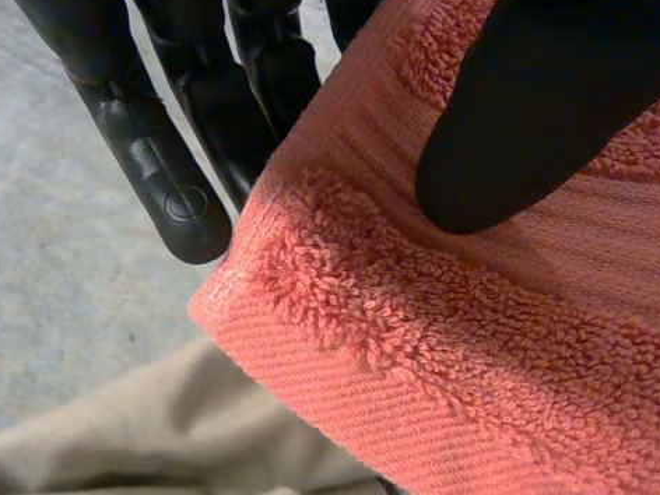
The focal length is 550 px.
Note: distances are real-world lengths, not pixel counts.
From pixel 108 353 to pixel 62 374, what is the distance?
0.149ft

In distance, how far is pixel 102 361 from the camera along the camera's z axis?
1.802 ft

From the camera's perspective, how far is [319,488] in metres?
0.198

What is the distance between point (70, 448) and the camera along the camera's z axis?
5.94 inches

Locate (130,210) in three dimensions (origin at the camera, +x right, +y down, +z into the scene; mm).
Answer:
(-200, -37, 556)

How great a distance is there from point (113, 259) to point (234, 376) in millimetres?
420

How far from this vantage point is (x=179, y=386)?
164mm

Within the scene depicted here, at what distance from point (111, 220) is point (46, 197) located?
0.199 feet

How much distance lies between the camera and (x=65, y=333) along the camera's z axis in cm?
53.7

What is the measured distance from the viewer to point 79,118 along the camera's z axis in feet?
1.760

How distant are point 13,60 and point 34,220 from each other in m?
0.149

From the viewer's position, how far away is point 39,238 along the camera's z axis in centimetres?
52.7

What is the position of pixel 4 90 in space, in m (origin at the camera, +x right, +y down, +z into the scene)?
(-0.302, -0.146, 0.514)

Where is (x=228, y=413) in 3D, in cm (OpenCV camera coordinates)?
(-3.1, 5.1, 17.0)

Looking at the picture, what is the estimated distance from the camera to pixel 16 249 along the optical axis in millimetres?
520

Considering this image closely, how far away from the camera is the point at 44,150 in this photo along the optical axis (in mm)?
527
